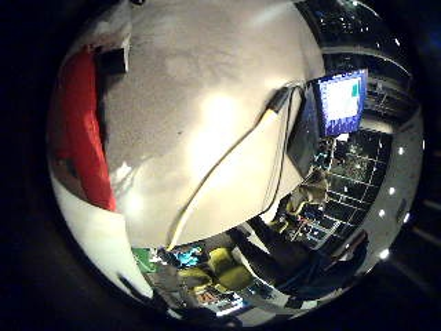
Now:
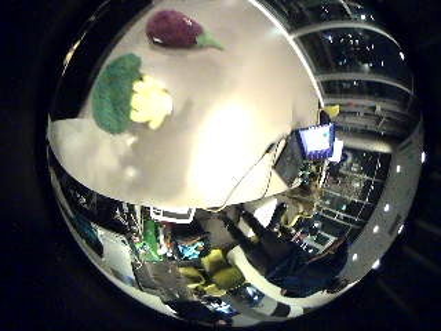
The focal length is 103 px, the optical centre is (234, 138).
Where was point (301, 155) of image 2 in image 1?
[318, 127]
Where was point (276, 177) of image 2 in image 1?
[289, 165]
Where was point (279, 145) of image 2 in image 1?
[292, 99]
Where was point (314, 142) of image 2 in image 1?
[338, 104]
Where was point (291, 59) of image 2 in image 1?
[281, 1]
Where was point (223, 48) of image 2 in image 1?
out of view
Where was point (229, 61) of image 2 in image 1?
out of view
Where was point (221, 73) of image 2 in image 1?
out of view
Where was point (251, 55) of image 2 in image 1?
out of view
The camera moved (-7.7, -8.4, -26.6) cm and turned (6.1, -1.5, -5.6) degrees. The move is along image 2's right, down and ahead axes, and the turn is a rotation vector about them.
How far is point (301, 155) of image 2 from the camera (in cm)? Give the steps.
In image 1: (318, 127)
Lens distortion: too large to triangulate
Estimated depth ≈ 64.6 cm
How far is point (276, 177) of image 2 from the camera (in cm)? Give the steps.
In image 1: (289, 165)
Lens distortion: too large to triangulate
Estimated depth ≈ 51.6 cm
